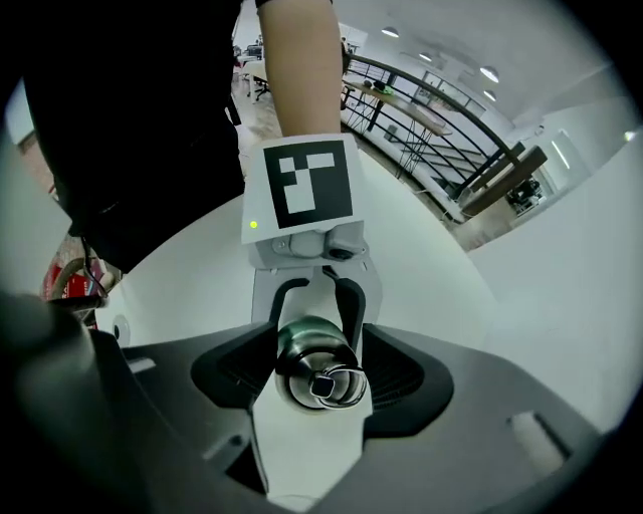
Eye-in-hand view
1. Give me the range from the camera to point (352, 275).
5.3 inches
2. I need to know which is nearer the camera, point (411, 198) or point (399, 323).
Point (399, 323)
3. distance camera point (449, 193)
56.6 inches
